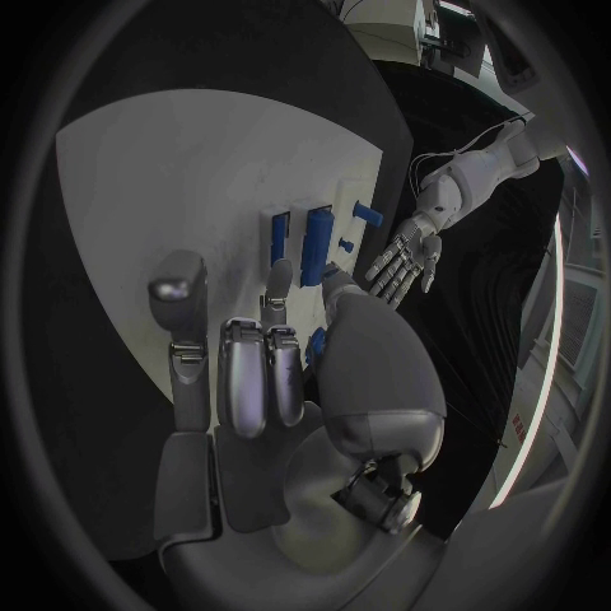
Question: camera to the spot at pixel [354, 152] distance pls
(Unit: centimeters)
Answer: 21.0

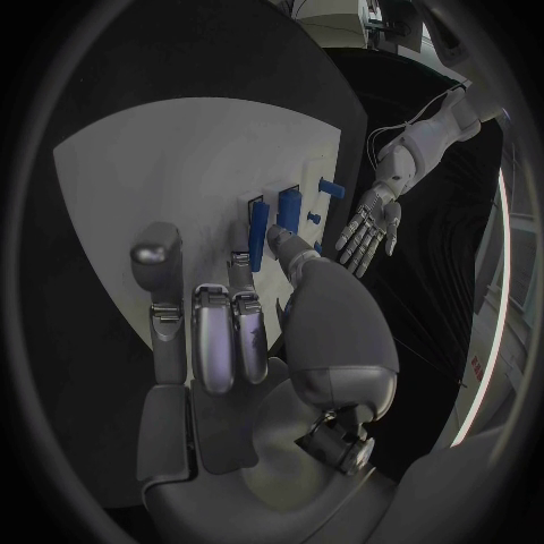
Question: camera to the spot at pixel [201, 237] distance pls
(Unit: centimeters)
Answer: 13.3

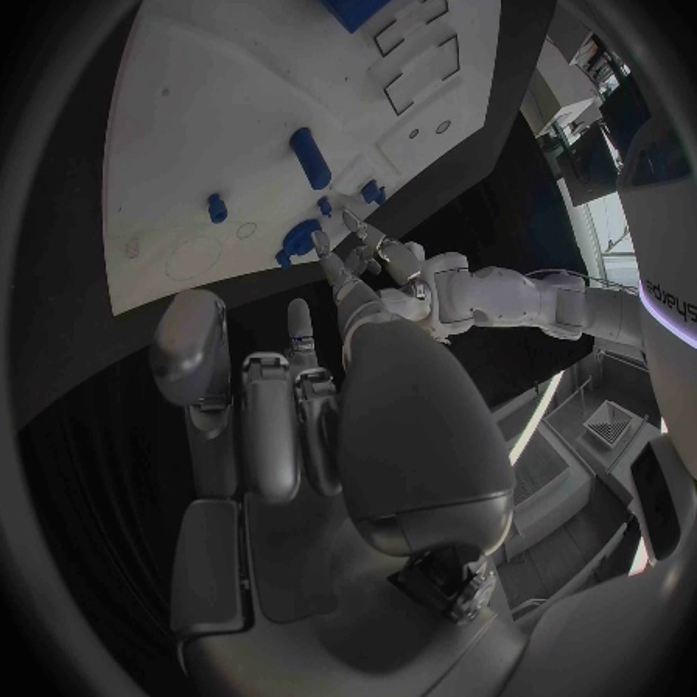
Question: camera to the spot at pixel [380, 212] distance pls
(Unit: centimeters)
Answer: 38.8

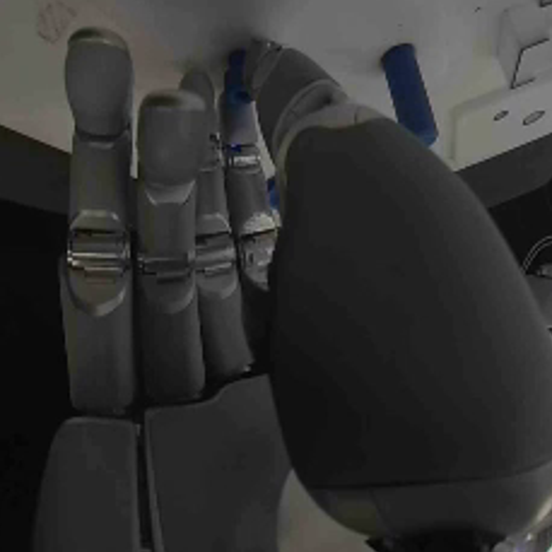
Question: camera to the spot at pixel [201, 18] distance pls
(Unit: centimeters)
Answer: 9.3

